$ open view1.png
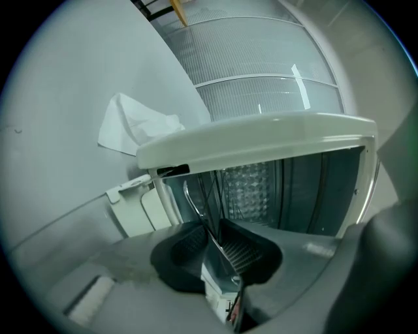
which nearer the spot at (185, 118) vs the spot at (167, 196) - The spot at (167, 196).
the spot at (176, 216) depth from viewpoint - 8.1 centimetres.
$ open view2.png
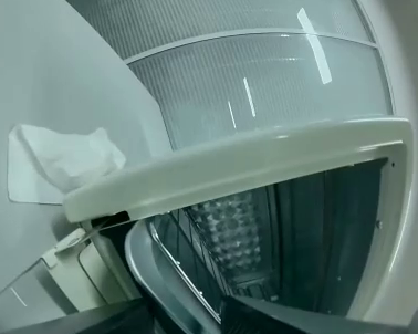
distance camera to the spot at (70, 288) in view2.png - 5.0 centimetres.
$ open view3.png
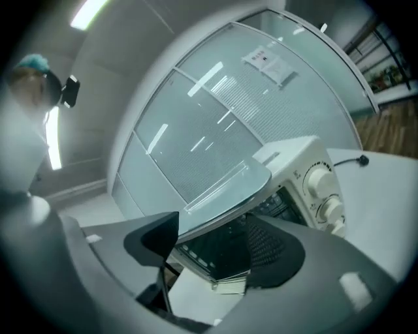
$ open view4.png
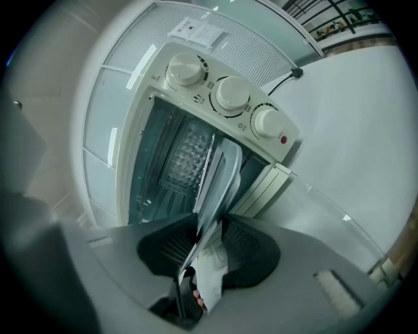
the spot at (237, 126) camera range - 11.9 centimetres.
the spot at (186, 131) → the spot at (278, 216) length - 35.1 centimetres.
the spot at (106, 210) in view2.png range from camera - 7.5 centimetres.
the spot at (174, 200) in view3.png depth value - 120.6 centimetres.
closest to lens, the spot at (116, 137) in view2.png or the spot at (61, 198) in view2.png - The spot at (61, 198) in view2.png.
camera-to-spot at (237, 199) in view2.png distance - 33.6 centimetres.
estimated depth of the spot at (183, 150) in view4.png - 37.1 centimetres.
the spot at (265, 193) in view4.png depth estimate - 14.9 centimetres.
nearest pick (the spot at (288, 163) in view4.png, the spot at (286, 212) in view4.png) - The spot at (286, 212) in view4.png.
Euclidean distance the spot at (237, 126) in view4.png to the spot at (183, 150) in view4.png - 28.9 centimetres.
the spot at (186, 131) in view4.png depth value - 33.5 centimetres.
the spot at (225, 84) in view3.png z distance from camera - 76.5 centimetres.
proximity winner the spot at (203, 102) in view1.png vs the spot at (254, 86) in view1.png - The spot at (203, 102) in view1.png.
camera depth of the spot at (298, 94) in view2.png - 87.5 centimetres.
